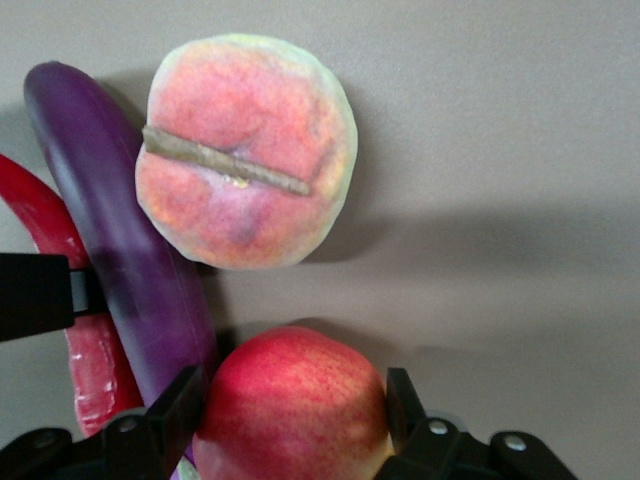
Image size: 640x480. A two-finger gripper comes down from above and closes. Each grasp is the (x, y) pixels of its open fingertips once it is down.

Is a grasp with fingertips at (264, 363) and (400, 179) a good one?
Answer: No

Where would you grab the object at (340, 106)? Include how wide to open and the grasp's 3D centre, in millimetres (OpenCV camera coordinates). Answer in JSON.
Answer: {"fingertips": [[256, 282], [273, 22]], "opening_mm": 90, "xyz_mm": [-21, -29, 136]}

